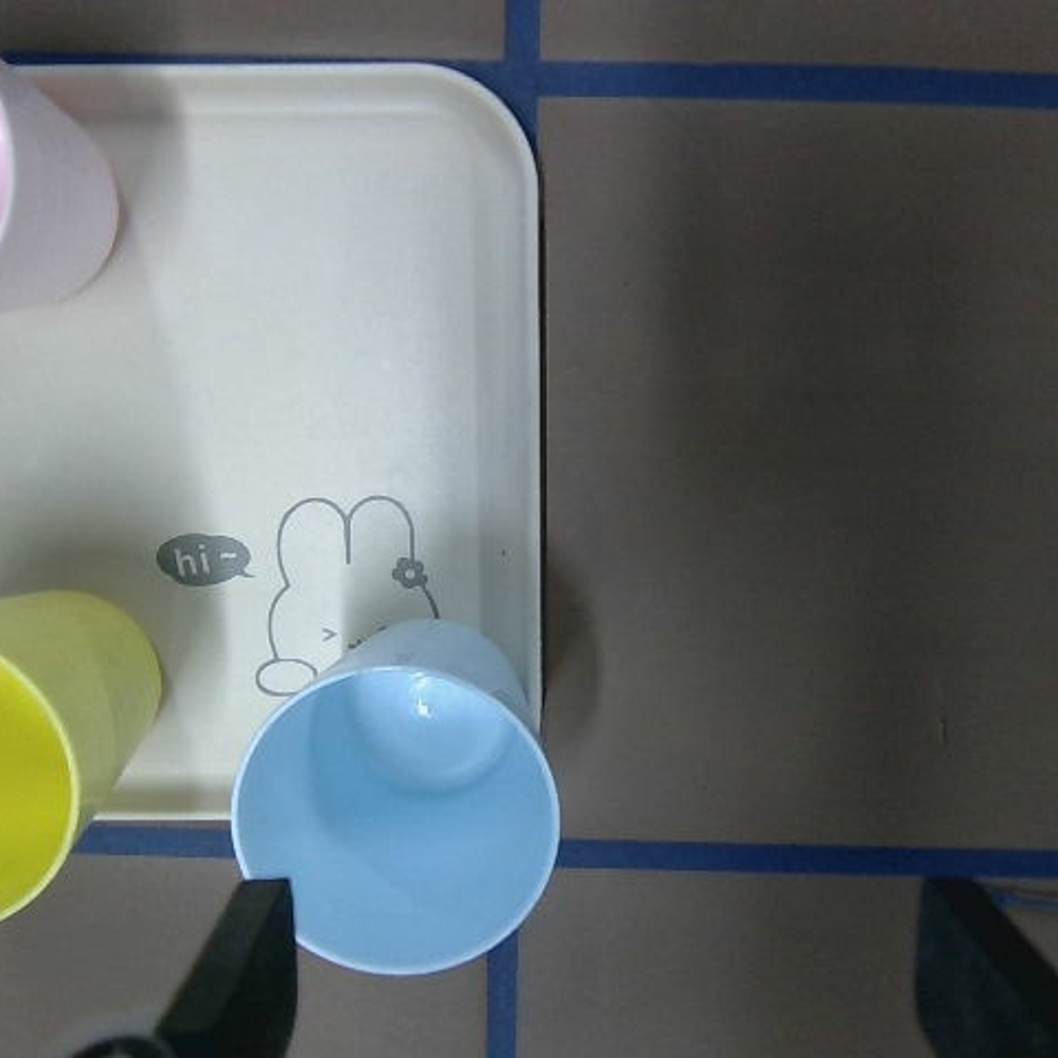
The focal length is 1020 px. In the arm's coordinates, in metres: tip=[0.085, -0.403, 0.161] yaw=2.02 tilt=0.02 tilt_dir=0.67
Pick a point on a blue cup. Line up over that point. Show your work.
Blue cup: pixel (395, 792)
Going straight down, the gripper lands at: (578, 649)
Offset right in the image ≈ -0.056 m
Offset up in the image ≈ -0.038 m
Image right, in the arm's axes = (cos(yaw), sin(yaw)) = (cos(2.02), sin(2.02)) = (-0.434, 0.901)
Image up, in the arm's axes = (-sin(yaw), cos(yaw)) = (-0.901, -0.434)
Move = offset right × image right + offset up × image up = -0.056 × (-0.434, 0.901) + (-0.038) × (-0.901, -0.434) = (0.059, -0.034) m
New position = tip + move = (0.085, -0.403) + (0.059, -0.034) = (0.144, -0.437) m
Distance to move = √(0.059² + (-0.034)²) = 0.068 m
Lined up before the move (within 0.02 m)? 0.068 ≥ 0.02, so no
